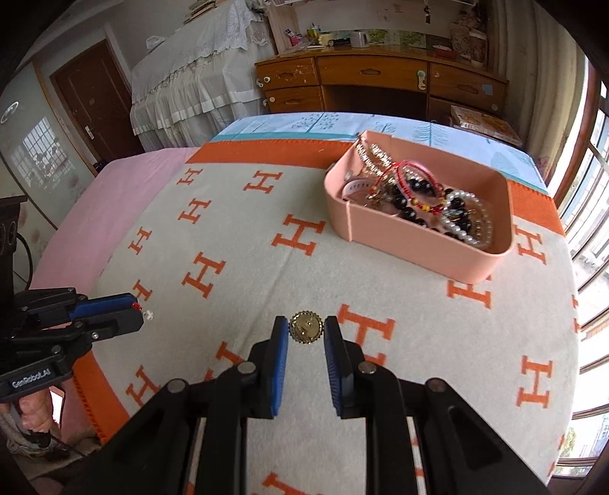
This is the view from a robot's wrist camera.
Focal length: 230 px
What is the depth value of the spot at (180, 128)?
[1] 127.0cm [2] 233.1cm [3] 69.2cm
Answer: [1]
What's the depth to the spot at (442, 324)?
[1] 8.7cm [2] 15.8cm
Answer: [2]
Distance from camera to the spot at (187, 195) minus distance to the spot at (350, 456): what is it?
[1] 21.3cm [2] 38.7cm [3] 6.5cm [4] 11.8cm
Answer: [1]
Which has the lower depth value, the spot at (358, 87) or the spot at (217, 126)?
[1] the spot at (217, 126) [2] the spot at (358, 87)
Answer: [2]
